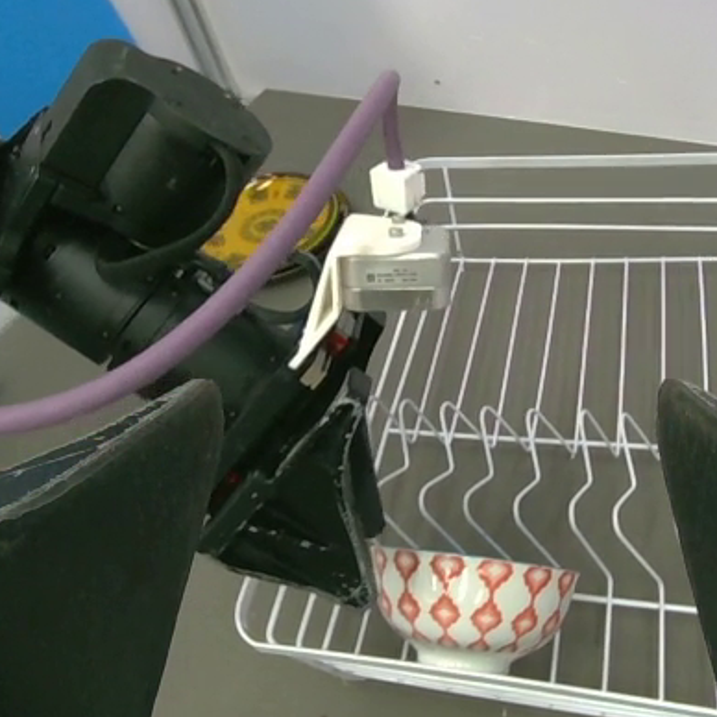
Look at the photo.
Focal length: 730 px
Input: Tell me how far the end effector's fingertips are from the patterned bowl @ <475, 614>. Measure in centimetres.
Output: about 24.3 cm
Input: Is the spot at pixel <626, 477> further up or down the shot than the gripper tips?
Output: down
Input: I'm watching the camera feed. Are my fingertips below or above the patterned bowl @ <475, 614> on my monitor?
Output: above
